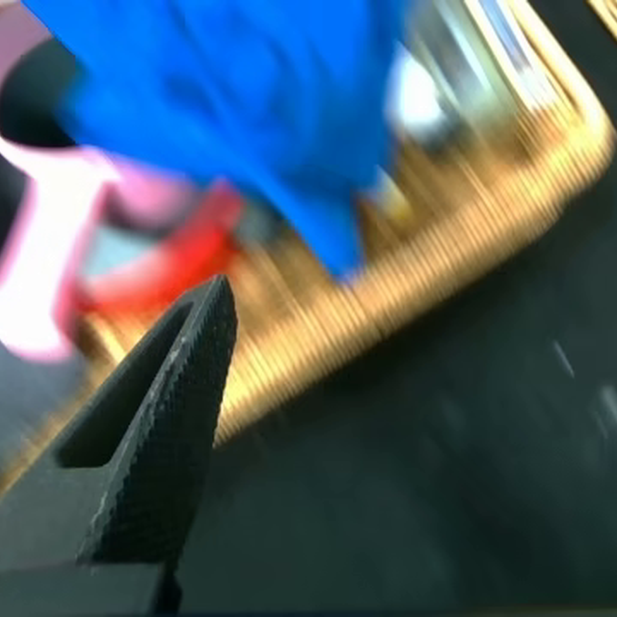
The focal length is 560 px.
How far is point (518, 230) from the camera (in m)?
0.301
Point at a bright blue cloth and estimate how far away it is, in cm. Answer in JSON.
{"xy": [230, 91], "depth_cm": 19.0}
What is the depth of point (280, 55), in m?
0.193
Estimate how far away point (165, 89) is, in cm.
18.8
